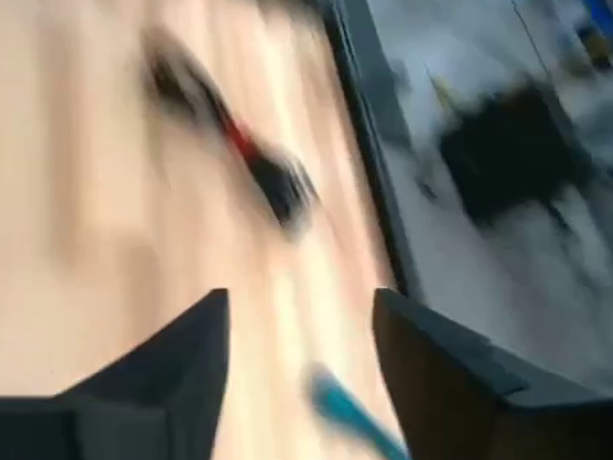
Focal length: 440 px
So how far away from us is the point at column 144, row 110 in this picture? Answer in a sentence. That's 33.0 centimeters.
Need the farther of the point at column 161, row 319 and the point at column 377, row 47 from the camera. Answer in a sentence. The farther one is the point at column 377, row 47.
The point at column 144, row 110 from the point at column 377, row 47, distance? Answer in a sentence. That's roughly 240.7 centimeters.
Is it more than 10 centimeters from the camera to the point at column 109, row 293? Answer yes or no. yes
